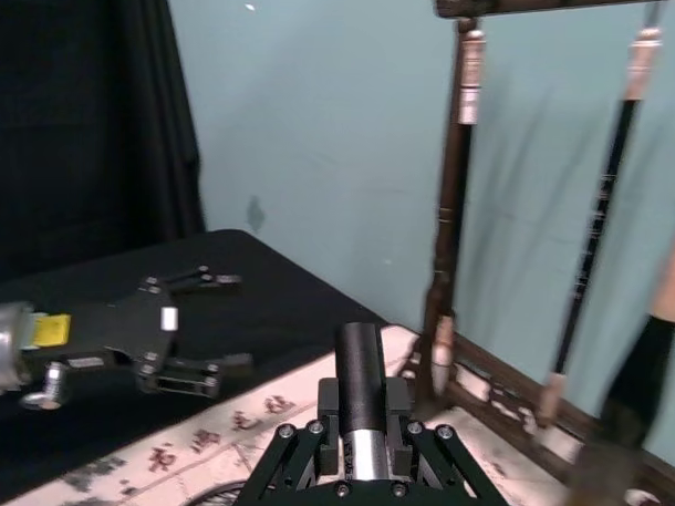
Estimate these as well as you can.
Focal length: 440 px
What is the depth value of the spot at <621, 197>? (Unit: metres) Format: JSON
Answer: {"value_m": 0.314}
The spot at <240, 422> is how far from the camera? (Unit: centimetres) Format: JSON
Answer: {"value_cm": 39.4}
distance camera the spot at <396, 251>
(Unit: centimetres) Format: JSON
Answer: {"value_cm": 51.2}
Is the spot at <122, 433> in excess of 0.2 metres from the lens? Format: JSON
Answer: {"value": true}
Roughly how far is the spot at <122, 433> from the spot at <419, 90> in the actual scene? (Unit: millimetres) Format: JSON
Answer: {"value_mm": 419}
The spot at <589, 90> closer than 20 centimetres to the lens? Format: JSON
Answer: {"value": false}
